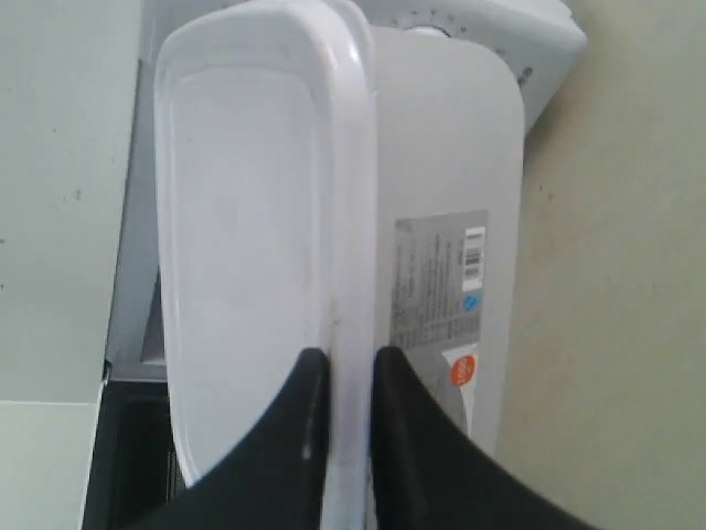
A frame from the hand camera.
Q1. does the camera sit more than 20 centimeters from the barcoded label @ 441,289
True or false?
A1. false

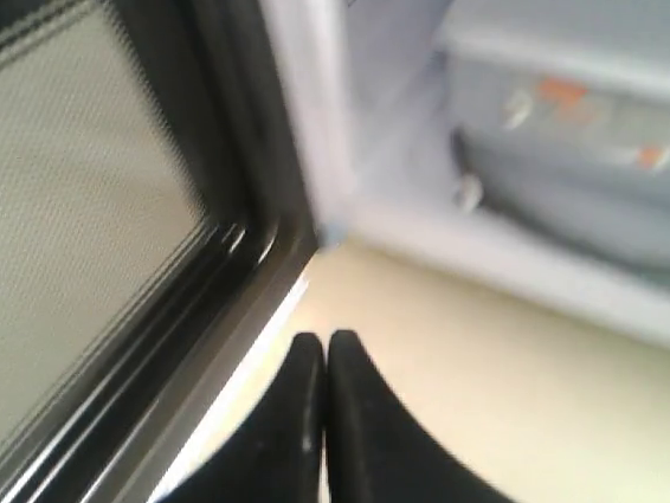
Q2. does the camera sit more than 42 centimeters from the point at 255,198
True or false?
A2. false

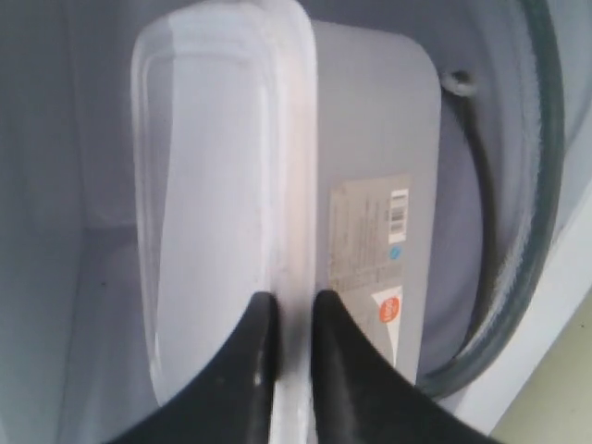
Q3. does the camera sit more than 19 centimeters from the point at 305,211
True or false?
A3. false

